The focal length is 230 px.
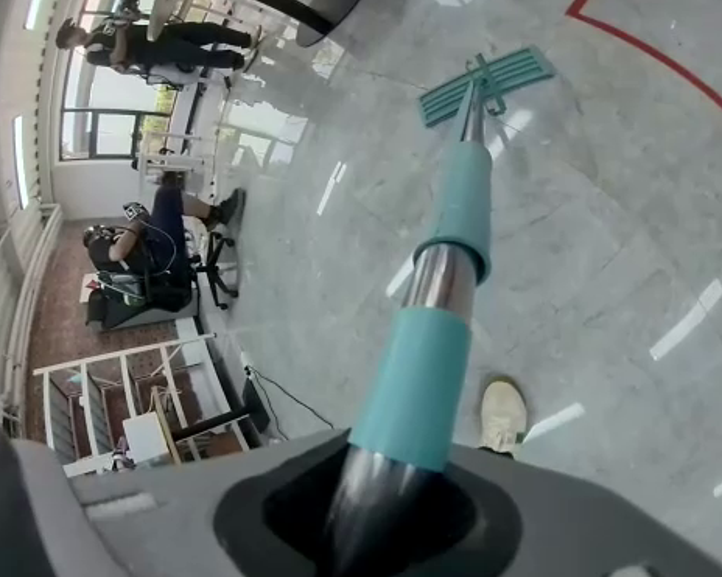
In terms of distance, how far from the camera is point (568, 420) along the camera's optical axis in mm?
350

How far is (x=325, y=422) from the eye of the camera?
0.974m

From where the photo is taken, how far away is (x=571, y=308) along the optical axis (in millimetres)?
362

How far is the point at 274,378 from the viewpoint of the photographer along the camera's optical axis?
1313 mm

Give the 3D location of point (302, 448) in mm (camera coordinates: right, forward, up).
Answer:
(-23, 76, -61)

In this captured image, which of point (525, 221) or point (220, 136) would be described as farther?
point (220, 136)

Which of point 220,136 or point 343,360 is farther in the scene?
point 220,136

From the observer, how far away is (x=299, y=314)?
1.031 m

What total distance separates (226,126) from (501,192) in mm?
2385

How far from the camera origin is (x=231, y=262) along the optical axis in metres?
1.675

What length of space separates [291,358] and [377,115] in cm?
108.0

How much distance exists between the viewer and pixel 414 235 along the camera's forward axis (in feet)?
1.990

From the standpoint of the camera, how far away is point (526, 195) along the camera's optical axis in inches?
16.13

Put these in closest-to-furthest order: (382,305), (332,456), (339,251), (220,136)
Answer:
1. (332,456)
2. (382,305)
3. (339,251)
4. (220,136)

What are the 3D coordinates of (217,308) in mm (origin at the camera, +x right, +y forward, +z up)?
(-1437, 2144, -170)

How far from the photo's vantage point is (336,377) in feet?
2.900

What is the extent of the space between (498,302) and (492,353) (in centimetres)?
12.2

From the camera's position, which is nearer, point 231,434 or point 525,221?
point 525,221

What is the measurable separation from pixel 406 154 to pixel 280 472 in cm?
70.8

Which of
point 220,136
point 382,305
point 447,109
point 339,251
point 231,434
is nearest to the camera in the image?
point 447,109

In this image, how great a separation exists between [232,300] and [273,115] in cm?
129.6

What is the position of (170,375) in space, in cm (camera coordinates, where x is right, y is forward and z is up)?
(-178.7, 175.2, -74.8)

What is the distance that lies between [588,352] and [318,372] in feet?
3.082
